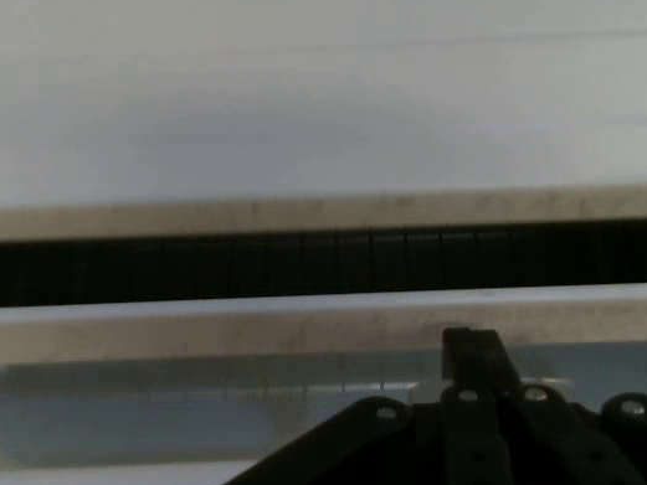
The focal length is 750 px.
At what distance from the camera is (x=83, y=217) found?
209 millimetres

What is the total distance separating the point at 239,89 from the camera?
22.5cm

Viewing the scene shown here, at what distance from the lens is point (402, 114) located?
217 millimetres

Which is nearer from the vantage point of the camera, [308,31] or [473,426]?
[473,426]

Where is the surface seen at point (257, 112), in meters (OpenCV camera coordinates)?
(-0.019, -0.038, 0.220)

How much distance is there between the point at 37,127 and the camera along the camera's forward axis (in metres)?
0.220

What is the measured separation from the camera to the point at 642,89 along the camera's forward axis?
218 millimetres

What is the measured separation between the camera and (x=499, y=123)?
214mm

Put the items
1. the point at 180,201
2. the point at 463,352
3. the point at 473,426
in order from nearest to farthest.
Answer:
the point at 473,426
the point at 463,352
the point at 180,201

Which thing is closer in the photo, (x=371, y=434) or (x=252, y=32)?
(x=371, y=434)

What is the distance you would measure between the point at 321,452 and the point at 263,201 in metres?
0.096

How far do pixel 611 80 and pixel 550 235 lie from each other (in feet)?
0.160

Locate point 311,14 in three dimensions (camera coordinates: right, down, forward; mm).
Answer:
(-4, -73, 241)

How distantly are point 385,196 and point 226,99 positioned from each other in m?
0.057

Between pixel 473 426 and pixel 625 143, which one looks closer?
pixel 473 426

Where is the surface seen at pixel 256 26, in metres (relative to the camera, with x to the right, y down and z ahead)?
(-0.021, -0.068, 0.239)

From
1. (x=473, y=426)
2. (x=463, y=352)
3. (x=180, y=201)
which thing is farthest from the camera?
(x=180, y=201)

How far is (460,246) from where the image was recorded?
222 millimetres

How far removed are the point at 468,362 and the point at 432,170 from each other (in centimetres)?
7.1

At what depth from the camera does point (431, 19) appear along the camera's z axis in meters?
0.237

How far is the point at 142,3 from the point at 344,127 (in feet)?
0.276

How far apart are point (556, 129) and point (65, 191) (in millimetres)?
137

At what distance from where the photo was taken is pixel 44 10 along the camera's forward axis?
0.246 m
